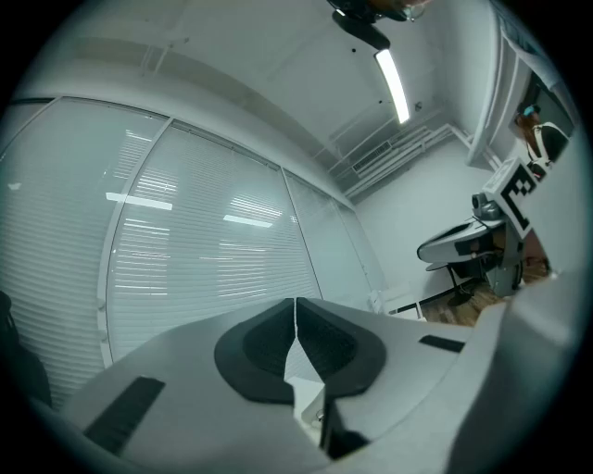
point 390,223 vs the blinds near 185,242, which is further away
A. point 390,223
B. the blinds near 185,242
A
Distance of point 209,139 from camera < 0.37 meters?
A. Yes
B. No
B
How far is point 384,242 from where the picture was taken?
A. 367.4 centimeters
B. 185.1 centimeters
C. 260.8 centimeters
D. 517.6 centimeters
C
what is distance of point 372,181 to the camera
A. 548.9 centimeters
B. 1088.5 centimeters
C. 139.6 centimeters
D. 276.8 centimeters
D
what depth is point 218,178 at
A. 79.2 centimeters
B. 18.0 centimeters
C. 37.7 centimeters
A
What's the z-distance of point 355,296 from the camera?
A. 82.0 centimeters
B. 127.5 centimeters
B
